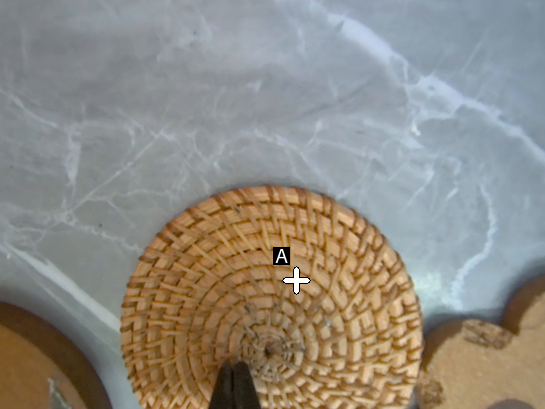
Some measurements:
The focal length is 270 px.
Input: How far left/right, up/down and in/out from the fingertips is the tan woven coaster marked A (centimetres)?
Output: 2.2 centimetres right / 3.0 centimetres up / 1.3 centimetres forward
